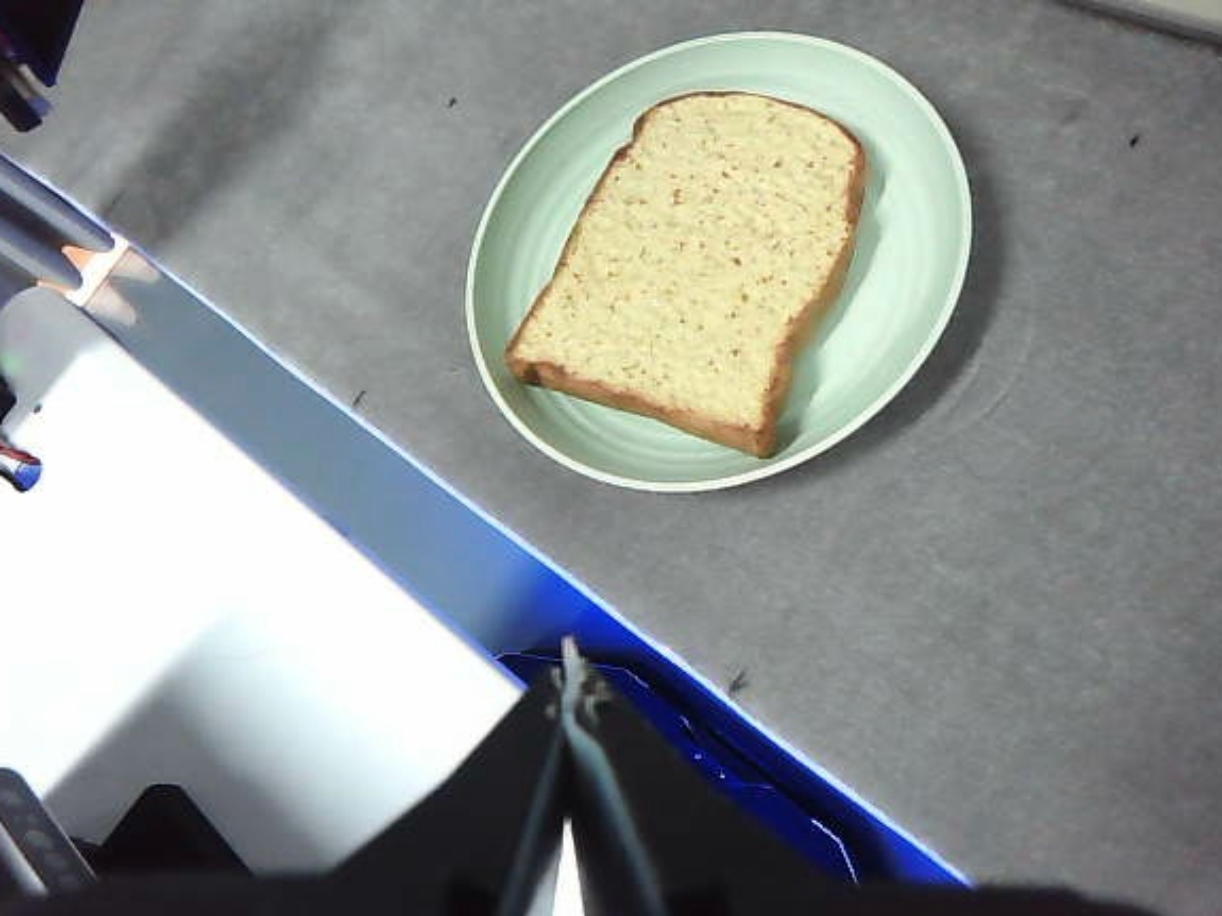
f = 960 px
Please work out how wide the bread at (708, 249) is.
109 mm
